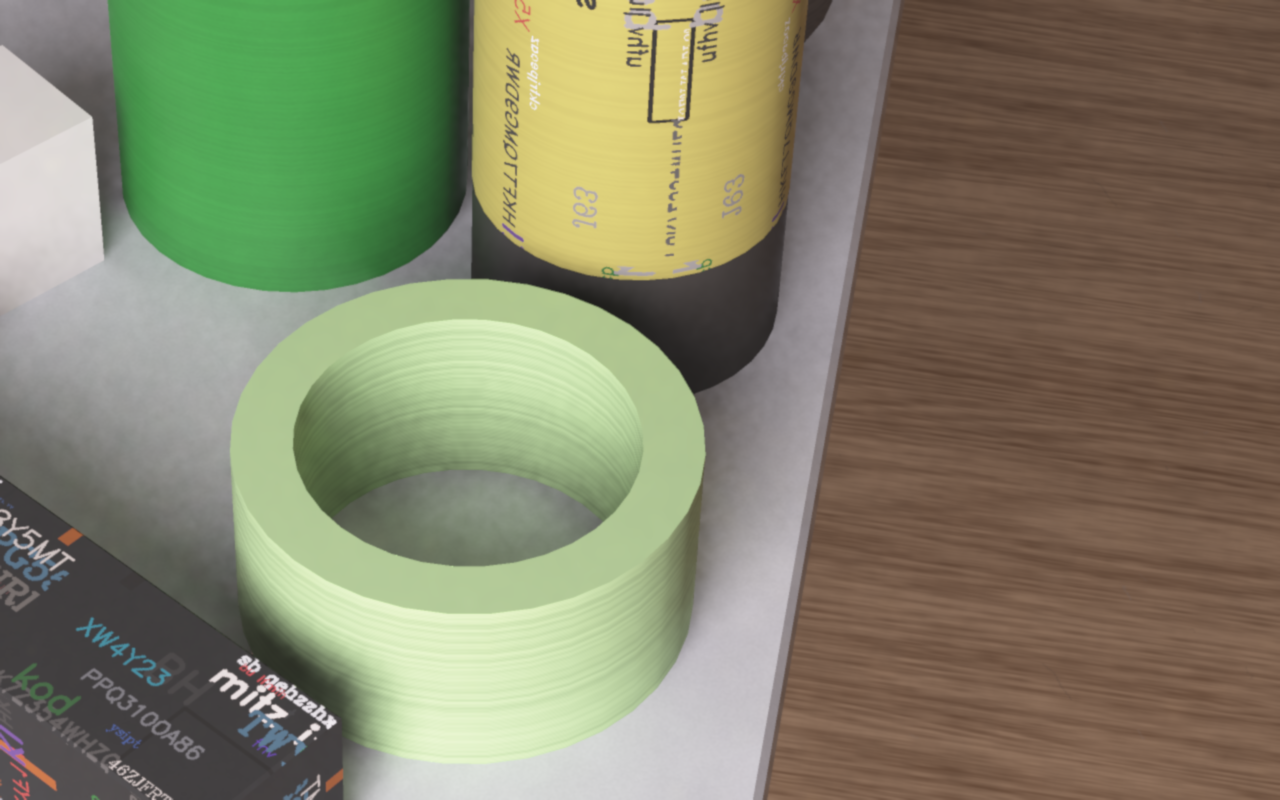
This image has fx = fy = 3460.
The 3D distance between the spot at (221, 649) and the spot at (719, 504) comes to 14.1 centimetres.
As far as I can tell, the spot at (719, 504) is 80.7 centimetres from the camera.
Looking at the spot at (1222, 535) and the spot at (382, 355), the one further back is the spot at (1222, 535).
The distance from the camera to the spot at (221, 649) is 71.7 centimetres.
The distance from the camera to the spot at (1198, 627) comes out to 160.7 centimetres.
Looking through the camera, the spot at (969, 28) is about 192.4 centimetres away.
